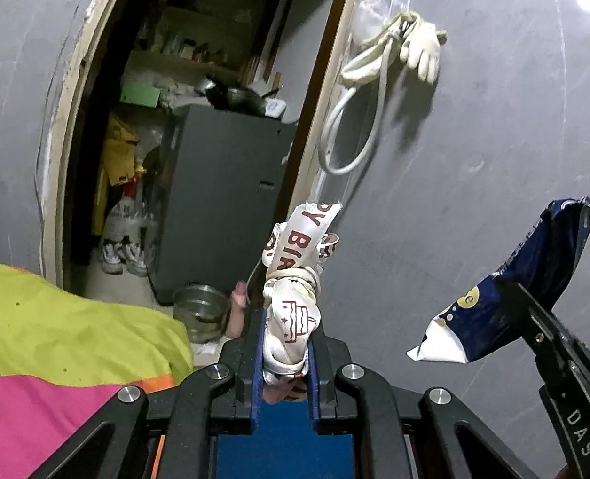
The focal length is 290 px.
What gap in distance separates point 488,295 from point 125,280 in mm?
1444

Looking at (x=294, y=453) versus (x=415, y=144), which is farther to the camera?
(x=415, y=144)

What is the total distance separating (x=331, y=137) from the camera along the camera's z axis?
2.636ft

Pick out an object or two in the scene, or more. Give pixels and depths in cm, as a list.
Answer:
- knotted white wrapper (292, 302): 10.5 cm
- blue bin (280, 457): 38.3 cm

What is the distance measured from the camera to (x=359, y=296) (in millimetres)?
788

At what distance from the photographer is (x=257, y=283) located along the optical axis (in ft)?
3.383

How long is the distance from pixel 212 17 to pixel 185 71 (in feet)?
1.510

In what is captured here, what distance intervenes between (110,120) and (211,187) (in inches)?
31.56

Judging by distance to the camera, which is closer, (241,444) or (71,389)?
(71,389)

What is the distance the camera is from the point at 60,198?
0.540 metres

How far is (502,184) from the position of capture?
1.506ft

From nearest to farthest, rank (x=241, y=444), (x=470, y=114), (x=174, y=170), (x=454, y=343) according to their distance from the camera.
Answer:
1. (x=454, y=343)
2. (x=241, y=444)
3. (x=470, y=114)
4. (x=174, y=170)

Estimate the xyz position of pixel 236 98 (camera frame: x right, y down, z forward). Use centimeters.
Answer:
(-25.8, -63.8, 116.8)

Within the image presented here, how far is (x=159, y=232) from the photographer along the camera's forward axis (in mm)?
1100

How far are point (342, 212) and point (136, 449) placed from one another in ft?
2.866

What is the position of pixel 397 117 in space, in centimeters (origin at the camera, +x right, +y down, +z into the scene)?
(28.7, -33.9, 71.8)

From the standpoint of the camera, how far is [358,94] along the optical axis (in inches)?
29.62

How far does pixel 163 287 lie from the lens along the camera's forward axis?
1091 mm
